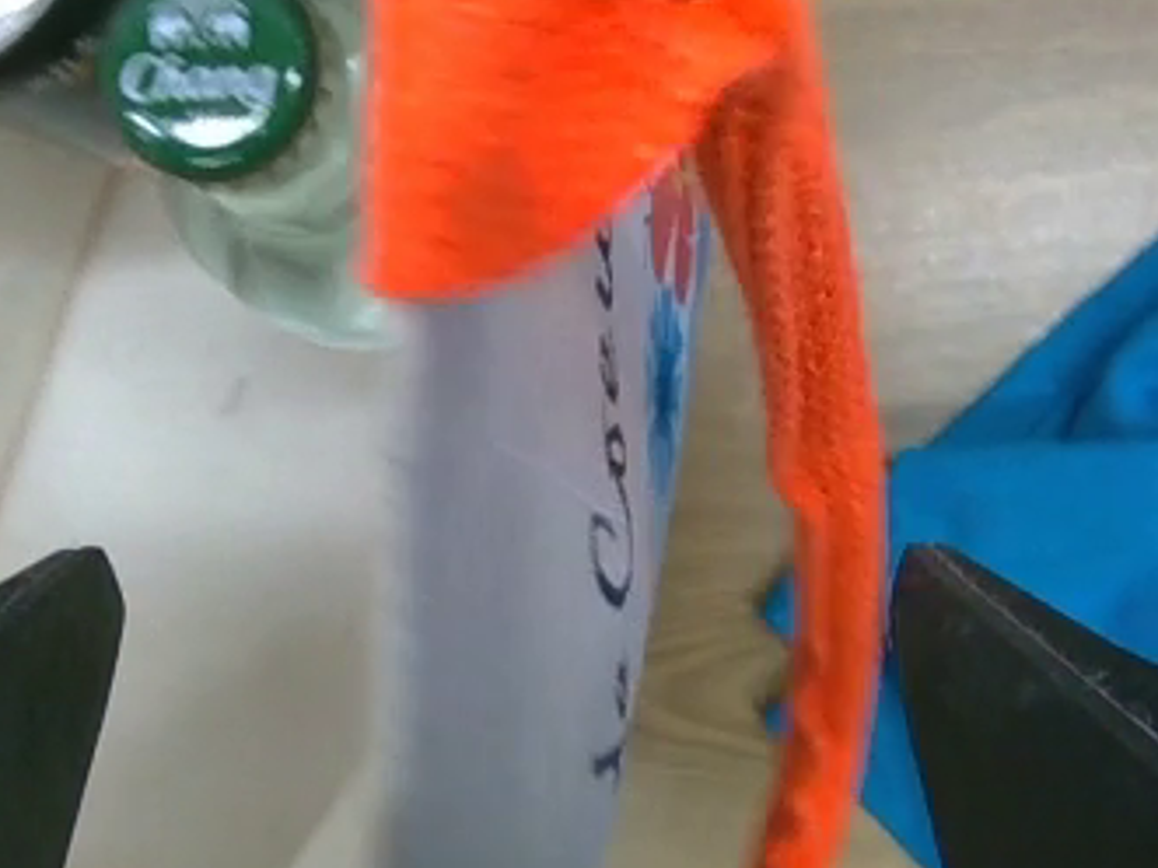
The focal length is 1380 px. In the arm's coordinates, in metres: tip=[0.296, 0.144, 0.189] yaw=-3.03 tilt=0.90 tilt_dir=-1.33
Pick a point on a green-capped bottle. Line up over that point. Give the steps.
Green-capped bottle: at (236, 61)
Spot straight below the gripper: (647, 498)
Error right in the image ≈ -0.030 m
Error up in the image ≈ 0.061 m
Image right, in the arm's axes = (cos(yaw), sin(yaw)) = (cos(-3.03), sin(-3.03)) = (-0.994, -0.111)
Image up, in the arm's axes = (-sin(yaw), cos(yaw)) = (0.111, -0.994)
Move = error right × image right + error up × image up = -0.030 × (-0.994, -0.111) + 0.061 × (0.111, -0.994) = (0.037, -0.057) m
Goal = tip + move = (0.296, 0.144) + (0.037, -0.057) = (0.333, 0.087) m
Distance to move = √(0.037² + (-0.057)²) = 0.068 m
Lined up already (within 0.02 m)? 0.068 ≥ 0.02, so no
